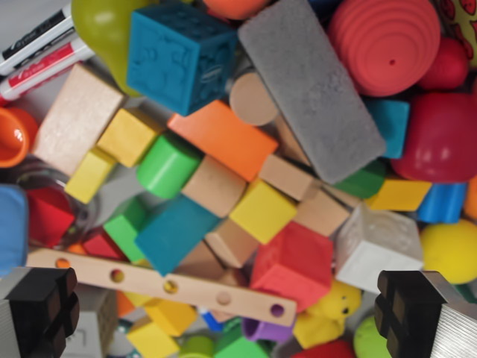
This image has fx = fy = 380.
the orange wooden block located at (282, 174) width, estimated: 2.5 centimetres
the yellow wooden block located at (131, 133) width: 3.6 centimetres
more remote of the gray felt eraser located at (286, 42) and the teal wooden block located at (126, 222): the teal wooden block
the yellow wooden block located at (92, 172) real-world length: 4.6 centimetres
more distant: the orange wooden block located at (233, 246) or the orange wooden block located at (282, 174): the orange wooden block located at (233, 246)
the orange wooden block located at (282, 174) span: 4.4 centimetres
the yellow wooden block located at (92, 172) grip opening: 2.3 centimetres
